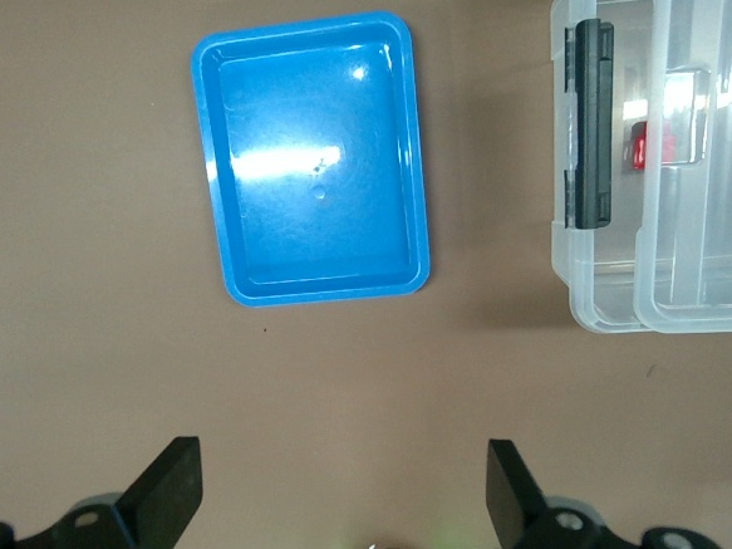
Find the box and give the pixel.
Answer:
[603,298]

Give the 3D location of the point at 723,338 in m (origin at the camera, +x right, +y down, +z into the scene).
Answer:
(0.467, 0.084, 0.620)

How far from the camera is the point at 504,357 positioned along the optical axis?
0.65 m

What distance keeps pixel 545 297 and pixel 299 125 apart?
0.38m

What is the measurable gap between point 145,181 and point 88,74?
147mm

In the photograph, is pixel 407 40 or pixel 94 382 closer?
pixel 407 40

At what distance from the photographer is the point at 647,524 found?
67.5 cm

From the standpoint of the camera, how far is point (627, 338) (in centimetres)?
63.0

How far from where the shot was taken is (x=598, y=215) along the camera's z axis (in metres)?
0.44

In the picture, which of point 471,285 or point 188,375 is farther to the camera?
point 188,375

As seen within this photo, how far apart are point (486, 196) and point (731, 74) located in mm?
312

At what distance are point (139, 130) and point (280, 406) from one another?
41.3 centimetres

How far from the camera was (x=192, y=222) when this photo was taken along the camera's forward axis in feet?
2.12

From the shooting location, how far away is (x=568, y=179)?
44.8 centimetres

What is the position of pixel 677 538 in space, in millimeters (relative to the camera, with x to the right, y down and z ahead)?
(62, 52, 93)

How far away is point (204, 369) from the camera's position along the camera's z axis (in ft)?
2.24

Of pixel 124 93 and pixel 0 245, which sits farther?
pixel 0 245

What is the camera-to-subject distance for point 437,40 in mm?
584
